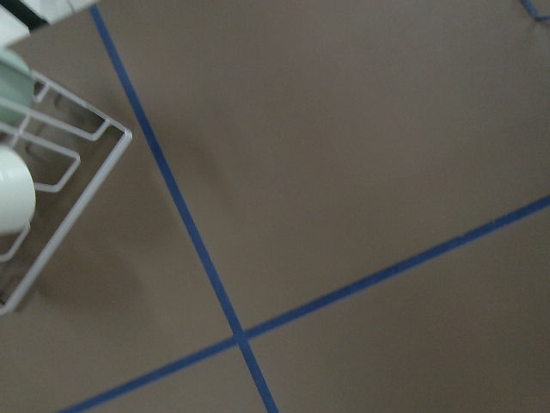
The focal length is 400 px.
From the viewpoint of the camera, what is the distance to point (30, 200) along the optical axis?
0.31 meters

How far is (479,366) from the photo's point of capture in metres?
0.37

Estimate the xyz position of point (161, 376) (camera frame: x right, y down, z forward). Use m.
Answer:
(-0.111, 0.162, 0.387)

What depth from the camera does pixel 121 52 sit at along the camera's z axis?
41.5 cm

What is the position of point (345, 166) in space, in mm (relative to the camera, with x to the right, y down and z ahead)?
(69, -41, 389)

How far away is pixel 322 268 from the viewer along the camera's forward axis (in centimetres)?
38.4

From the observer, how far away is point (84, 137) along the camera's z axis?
0.41m

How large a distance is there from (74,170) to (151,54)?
143 mm

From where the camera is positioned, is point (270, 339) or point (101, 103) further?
point (101, 103)

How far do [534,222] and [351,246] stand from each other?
0.17 m

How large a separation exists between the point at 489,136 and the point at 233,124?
0.813 feet

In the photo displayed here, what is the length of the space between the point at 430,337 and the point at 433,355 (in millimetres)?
17

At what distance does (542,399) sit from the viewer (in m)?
0.36

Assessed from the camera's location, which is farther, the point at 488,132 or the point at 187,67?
the point at 187,67

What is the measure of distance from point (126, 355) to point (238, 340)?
0.366 ft

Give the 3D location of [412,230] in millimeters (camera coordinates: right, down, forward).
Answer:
(131, 20, 380)

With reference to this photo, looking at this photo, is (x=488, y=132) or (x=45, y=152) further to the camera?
(x=45, y=152)

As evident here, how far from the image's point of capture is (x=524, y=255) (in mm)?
371

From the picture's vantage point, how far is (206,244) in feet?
1.29

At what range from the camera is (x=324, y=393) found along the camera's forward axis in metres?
0.38

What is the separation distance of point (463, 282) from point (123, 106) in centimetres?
37.6
